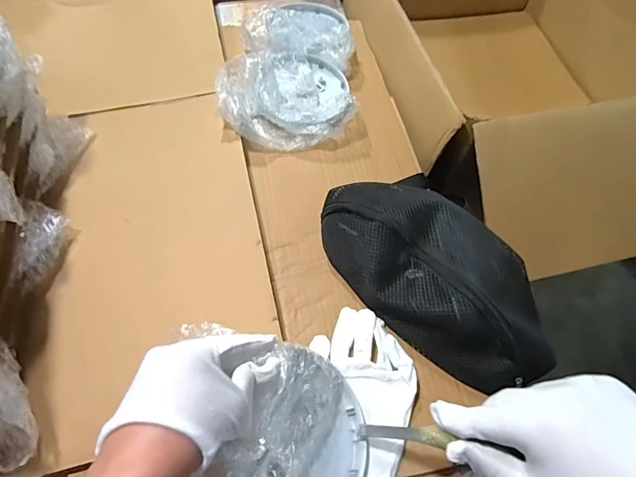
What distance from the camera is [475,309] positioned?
37.6cm

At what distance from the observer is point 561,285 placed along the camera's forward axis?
3.810ft

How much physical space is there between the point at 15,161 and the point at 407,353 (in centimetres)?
43.1

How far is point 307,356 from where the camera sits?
35.3cm

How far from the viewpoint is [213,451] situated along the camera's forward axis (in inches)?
10.45

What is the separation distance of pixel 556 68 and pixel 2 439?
104.1cm

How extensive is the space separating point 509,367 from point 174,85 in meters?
0.545

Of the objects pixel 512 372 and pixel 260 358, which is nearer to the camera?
pixel 260 358

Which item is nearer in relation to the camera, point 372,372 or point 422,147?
point 372,372

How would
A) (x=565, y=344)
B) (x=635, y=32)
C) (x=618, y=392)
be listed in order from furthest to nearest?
(x=565, y=344)
(x=635, y=32)
(x=618, y=392)

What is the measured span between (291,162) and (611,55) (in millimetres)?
657

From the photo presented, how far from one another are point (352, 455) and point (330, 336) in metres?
0.111

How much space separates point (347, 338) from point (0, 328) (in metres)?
0.309

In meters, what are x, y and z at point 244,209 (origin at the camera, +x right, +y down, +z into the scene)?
(-0.084, -0.033, 0.471)

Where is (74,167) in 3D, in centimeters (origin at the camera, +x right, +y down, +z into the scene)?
(-29.1, -8.5, 49.4)

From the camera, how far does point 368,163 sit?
1.804 ft

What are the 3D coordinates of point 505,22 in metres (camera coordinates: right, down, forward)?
(0.415, -0.479, 0.916)

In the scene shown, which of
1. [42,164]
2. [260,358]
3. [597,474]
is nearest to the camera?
[597,474]

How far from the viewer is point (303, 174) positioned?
1.762ft

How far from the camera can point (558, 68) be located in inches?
33.45

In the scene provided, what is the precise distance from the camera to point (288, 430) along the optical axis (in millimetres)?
333

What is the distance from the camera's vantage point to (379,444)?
1.214ft

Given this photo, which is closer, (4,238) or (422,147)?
(4,238)
